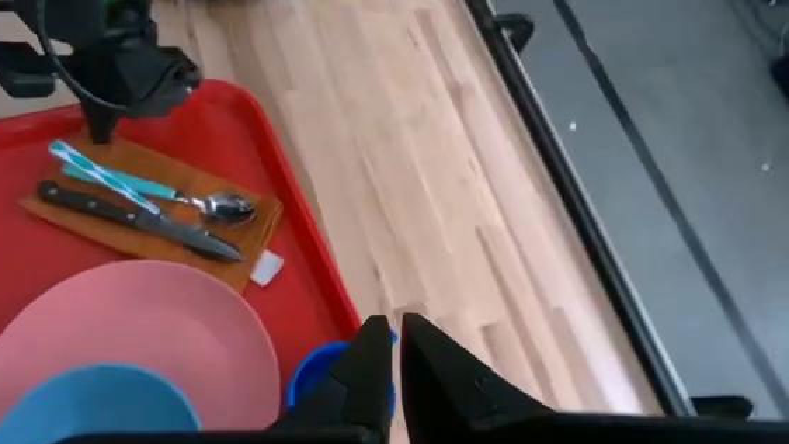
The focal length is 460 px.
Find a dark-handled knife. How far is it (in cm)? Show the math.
Position in the image: (191, 236)
Endpoints: (40, 185), (240, 255)
Size in the image = √((240 - 40)² + (255 - 185)²) = 212 px
Physical size ≈ 20.9 cm
Distance = focal length × physical size / size in the image = 460 × 20.9 / 212 = 45.3 cm
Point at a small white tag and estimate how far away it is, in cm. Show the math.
Position in the image: (270, 264)
Endpoints: (257, 284), (275, 254)
Size in the image = √((275 - 257)² + (284 - 254)²) = 35 px
Physical size ≈ 3.6 cm
Distance = focal length × physical size / size in the image = 460 × 3.6 / 35 = 47.3 cm
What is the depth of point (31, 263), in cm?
42.7
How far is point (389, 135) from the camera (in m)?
0.576
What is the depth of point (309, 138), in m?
0.549
